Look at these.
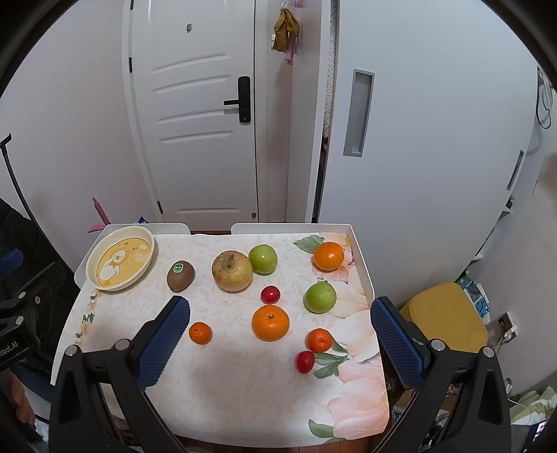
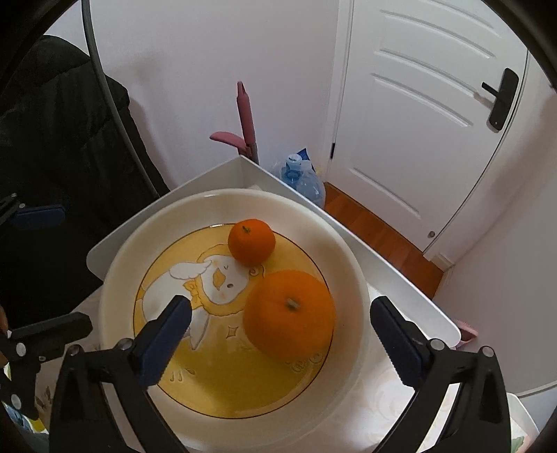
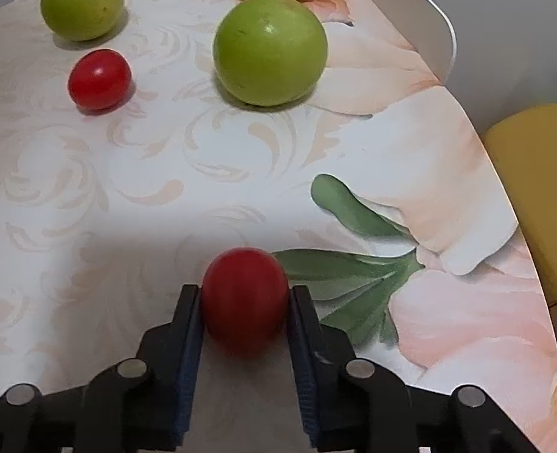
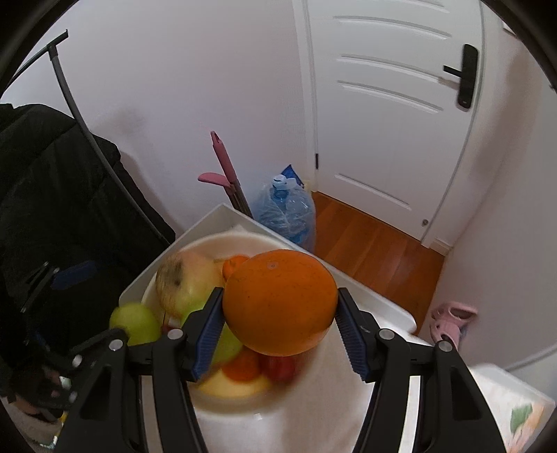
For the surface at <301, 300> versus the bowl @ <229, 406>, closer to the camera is the surface at <301, 300>.
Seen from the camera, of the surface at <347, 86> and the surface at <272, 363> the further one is the surface at <347, 86>.
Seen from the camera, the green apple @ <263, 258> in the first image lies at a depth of 38.0 centimeters.
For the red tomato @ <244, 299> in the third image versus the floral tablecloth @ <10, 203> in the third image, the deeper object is the floral tablecloth.
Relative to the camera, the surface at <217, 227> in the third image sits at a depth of 14.1 centimeters.
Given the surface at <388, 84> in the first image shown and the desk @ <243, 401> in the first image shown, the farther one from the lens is the surface at <388, 84> in the first image shown.
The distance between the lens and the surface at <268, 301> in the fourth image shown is 8.4 centimeters.
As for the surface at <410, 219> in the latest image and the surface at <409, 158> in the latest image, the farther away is the surface at <410, 219> in the latest image.
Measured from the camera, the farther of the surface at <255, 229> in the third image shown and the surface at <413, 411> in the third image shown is the surface at <255, 229> in the third image shown.
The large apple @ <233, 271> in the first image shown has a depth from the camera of 33.9 centimeters.
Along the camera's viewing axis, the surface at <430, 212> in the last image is 89.7 centimeters out.
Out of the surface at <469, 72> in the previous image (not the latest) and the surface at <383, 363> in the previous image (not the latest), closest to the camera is the surface at <383, 363> in the previous image (not the latest).
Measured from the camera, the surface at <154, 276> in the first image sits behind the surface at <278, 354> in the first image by 9.6 centimeters.
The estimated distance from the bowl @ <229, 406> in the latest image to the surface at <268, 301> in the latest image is 14.1 centimeters.
